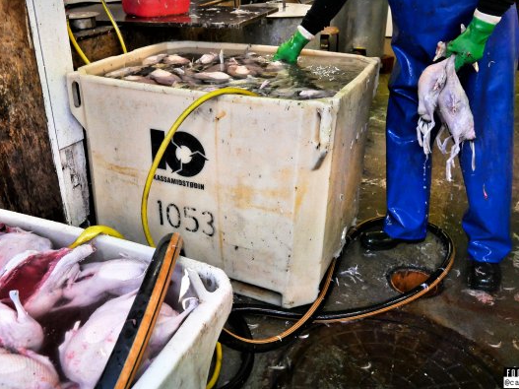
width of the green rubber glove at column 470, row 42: 0.1 m
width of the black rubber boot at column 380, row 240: 0.1 m
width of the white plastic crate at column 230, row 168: 1.1 m
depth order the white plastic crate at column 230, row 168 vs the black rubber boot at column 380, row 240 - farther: the black rubber boot
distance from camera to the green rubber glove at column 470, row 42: 2.4 m
